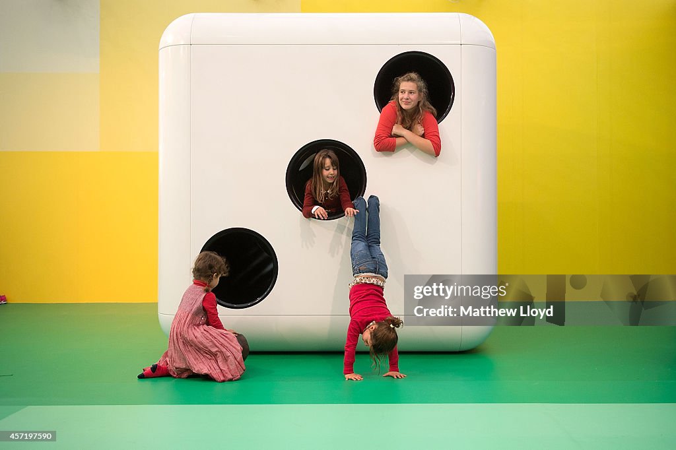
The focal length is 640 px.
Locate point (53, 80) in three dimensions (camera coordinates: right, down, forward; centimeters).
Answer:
(-312, -159, 697)

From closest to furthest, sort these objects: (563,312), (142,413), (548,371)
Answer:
1. (142,413)
2. (548,371)
3. (563,312)

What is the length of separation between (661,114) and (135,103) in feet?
18.8

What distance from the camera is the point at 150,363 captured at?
4020 mm

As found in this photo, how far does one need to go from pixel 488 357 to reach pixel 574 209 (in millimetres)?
3284

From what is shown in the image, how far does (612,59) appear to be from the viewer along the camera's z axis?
6.90 meters

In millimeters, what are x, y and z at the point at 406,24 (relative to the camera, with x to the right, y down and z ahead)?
(457, -1327, 4207)

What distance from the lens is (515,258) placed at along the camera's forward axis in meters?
6.91

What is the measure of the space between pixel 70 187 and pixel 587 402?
5.84 m

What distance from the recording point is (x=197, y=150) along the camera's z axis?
4.20m

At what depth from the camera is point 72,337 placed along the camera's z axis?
495 cm

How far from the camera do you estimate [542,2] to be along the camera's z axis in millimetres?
6902

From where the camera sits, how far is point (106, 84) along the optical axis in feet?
22.9

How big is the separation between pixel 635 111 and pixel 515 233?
185cm

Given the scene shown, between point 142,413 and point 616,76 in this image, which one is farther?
point 616,76

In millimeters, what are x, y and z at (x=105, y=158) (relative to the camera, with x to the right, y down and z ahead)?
(-2545, -735, 6969)

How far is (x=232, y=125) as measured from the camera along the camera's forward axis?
4211mm

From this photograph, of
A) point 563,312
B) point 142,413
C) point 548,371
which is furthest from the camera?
point 563,312

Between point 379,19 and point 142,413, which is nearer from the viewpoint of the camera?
point 142,413

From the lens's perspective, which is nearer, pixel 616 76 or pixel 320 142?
pixel 320 142

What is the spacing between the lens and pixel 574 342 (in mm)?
4820

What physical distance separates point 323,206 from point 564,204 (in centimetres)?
370

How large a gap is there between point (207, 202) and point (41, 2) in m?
4.35
